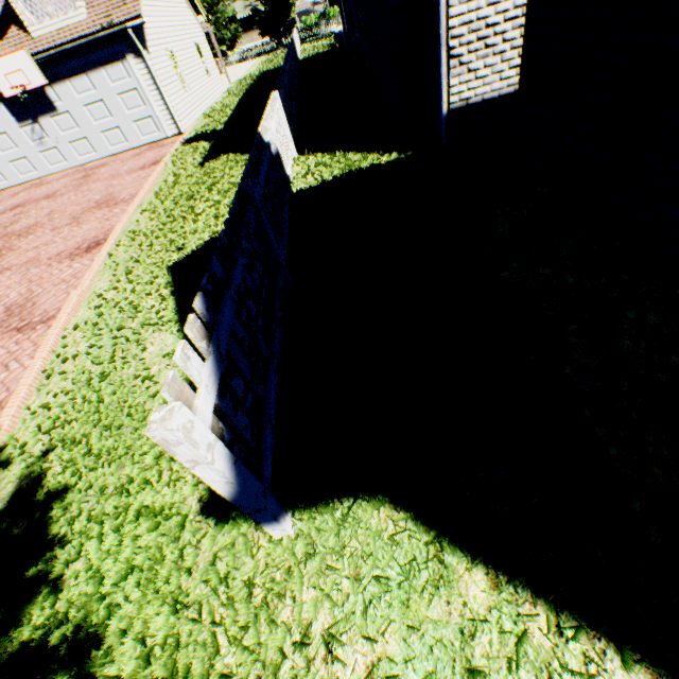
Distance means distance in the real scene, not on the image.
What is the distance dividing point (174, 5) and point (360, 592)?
2353 centimetres

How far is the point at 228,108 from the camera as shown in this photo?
14.4 metres

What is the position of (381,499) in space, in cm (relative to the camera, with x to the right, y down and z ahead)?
(29, 109, 231)

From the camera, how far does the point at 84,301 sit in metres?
6.30

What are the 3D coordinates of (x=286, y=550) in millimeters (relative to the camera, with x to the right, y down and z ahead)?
(-340, 1365, 2201)

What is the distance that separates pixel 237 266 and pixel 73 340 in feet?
15.4

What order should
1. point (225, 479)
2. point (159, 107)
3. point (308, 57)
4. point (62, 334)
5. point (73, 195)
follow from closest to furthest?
1. point (225, 479)
2. point (62, 334)
3. point (73, 195)
4. point (159, 107)
5. point (308, 57)

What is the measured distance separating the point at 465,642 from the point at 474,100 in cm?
686

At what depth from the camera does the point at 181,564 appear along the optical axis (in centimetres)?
254

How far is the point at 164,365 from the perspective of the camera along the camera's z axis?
15.4 feet

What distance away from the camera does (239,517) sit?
2.46m

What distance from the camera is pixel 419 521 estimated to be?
2.24 m

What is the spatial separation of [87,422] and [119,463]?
891mm

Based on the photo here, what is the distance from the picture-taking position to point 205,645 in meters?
2.13

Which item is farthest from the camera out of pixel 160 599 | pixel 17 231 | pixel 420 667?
pixel 17 231

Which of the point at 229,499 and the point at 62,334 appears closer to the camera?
the point at 229,499

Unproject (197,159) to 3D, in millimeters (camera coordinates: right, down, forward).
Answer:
(-4400, -5587, 10547)

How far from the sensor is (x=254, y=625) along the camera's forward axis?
6.68 ft

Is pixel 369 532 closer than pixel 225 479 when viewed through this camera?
No

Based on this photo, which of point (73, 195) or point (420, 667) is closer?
point (420, 667)

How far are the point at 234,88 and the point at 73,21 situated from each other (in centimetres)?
1067

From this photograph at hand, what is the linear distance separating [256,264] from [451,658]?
10.2ft

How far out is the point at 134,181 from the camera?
35.0 ft
